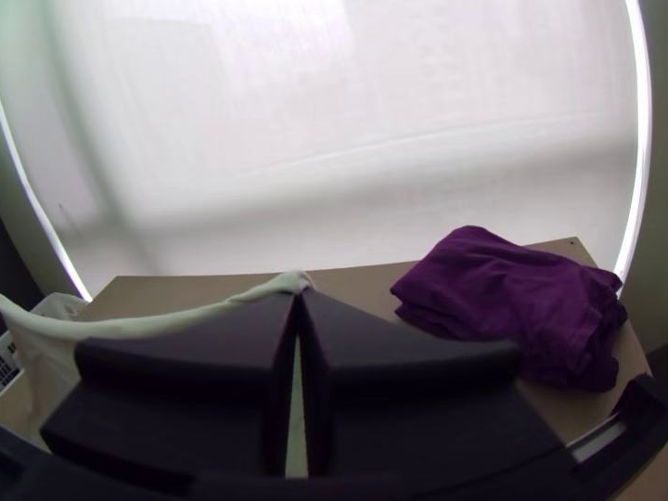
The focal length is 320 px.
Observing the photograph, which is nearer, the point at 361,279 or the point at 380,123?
the point at 380,123

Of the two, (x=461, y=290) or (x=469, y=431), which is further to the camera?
(x=461, y=290)

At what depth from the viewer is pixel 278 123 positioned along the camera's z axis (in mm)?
560

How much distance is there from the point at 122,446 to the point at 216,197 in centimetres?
70.4

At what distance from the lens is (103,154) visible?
0.66m

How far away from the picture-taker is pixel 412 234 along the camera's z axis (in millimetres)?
646

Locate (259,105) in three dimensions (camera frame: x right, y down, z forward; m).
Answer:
(-0.138, -0.272, 0.544)

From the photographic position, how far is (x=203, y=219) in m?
0.71

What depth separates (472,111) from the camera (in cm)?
49.0

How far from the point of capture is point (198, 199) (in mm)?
685

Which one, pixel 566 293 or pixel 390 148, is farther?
pixel 390 148

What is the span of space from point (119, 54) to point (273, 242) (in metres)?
0.59

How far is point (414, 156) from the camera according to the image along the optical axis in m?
0.56

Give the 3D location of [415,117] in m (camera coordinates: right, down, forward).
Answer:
(0.148, -0.230, 0.516)

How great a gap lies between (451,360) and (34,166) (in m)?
1.31

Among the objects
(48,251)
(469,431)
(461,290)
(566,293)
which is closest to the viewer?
(469,431)

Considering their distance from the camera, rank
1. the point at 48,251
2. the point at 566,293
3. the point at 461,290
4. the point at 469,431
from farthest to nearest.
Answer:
the point at 48,251 → the point at 461,290 → the point at 566,293 → the point at 469,431

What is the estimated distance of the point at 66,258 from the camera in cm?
97.9

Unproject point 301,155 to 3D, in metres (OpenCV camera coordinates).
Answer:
(-0.062, -0.182, 0.590)

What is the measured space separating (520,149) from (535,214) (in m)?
0.15

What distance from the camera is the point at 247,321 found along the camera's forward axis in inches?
2.57

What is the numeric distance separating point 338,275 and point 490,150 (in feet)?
1.23

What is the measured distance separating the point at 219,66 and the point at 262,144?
0.593 ft
